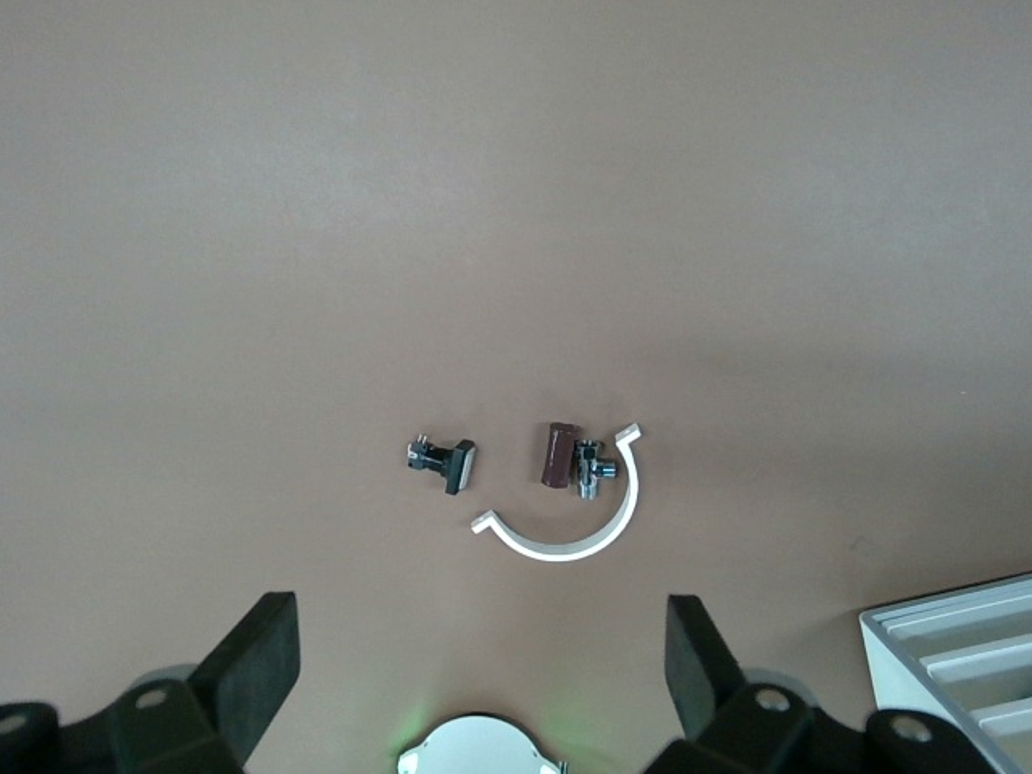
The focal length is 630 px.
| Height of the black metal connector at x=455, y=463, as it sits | 28 mm |
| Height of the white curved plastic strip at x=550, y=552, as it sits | 25 mm |
